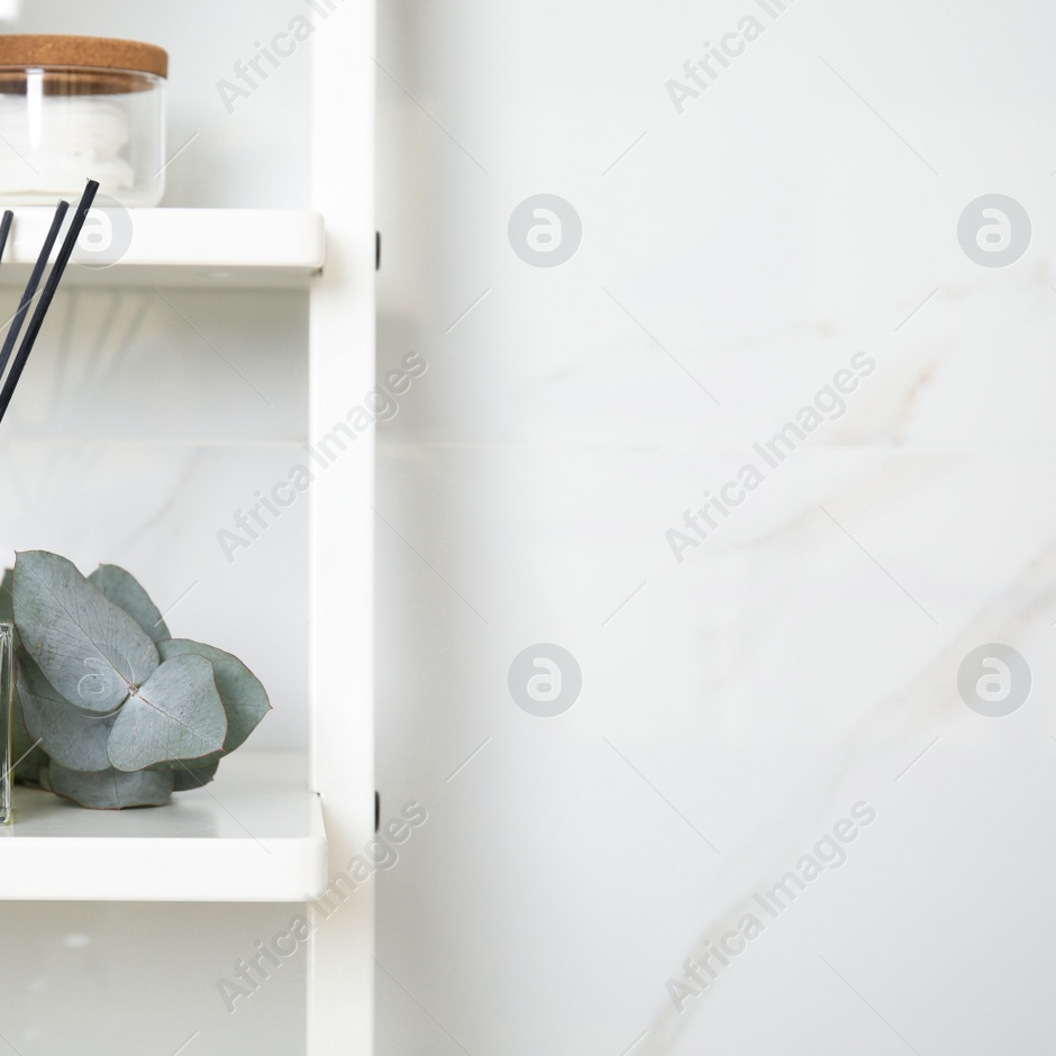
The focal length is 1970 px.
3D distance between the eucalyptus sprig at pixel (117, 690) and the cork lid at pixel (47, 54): 23.8 cm
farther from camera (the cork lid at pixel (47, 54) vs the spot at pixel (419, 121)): the spot at pixel (419, 121)
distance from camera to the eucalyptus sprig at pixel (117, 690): 70.2 cm
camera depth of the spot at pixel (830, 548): 85.8 cm
